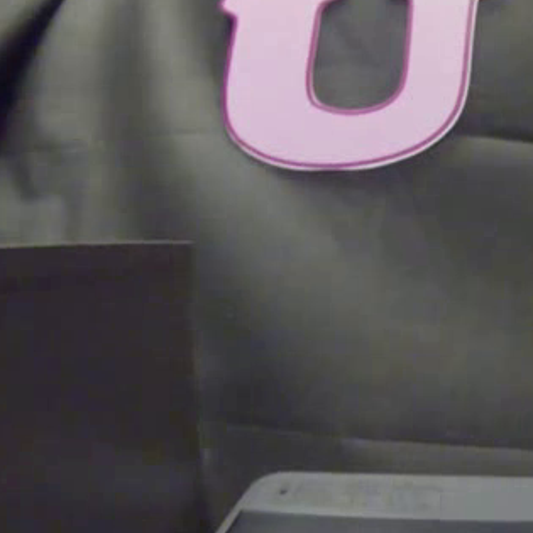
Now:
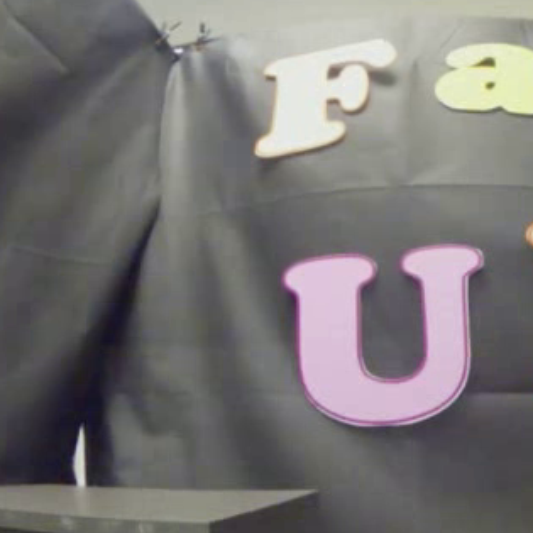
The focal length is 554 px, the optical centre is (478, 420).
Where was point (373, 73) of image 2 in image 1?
out of view
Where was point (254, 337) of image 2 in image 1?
[174, 74]
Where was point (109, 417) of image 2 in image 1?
out of view
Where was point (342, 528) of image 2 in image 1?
[260, 313]
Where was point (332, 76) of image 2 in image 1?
out of view
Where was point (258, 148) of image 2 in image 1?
out of view
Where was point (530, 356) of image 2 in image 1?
out of view
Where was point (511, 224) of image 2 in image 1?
out of view
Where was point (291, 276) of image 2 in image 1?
out of view
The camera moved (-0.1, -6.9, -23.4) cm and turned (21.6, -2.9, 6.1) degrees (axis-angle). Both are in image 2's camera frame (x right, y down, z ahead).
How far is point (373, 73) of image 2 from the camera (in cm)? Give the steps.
In image 1: out of view, so can't triangulate
Estimated depth ≈ 83.4 cm
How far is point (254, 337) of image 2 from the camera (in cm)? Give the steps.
In image 1: (174, 74)
Lens distortion: too large to triangulate
Estimated depth ≈ 79.6 cm
